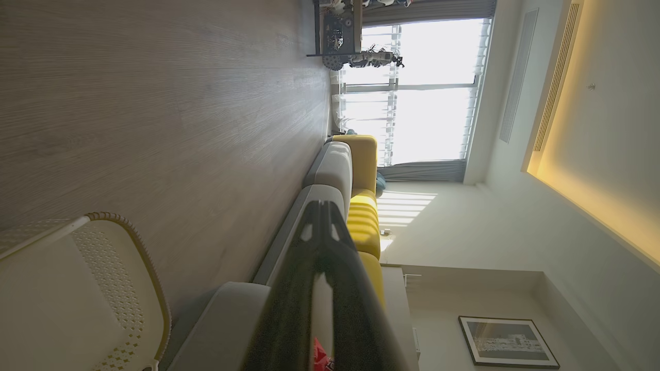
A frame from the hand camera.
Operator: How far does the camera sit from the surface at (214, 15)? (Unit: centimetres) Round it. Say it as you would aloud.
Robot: Eighty-three centimetres
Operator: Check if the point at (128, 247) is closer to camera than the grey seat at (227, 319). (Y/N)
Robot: Y
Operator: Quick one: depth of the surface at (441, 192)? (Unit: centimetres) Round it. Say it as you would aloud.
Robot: Four hundred ninety-seven centimetres
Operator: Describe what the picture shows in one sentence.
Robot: A sideways view of a bright living room with a wood-look floor, a yellow and grey sofa, a window with curtains, and a framed picture on the wall, with a dark gripper in the foreground.
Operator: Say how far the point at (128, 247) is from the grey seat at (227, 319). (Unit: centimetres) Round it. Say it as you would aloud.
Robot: Thirty-two centimetres
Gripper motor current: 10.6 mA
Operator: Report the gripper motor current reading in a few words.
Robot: 10.6 mA
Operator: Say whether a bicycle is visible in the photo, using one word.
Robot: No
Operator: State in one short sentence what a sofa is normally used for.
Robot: It is used for sitting or lounging on.
